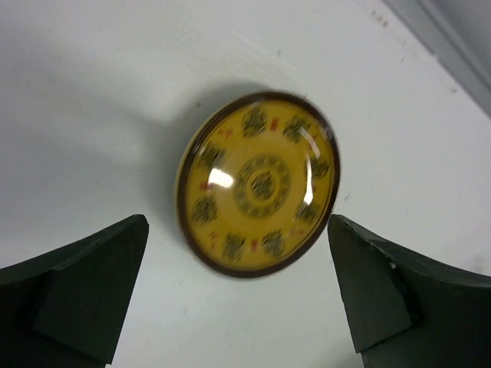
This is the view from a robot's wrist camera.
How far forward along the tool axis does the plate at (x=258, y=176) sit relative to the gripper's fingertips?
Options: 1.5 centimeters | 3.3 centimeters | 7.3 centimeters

7.3 centimeters

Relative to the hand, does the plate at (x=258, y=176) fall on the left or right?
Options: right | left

right

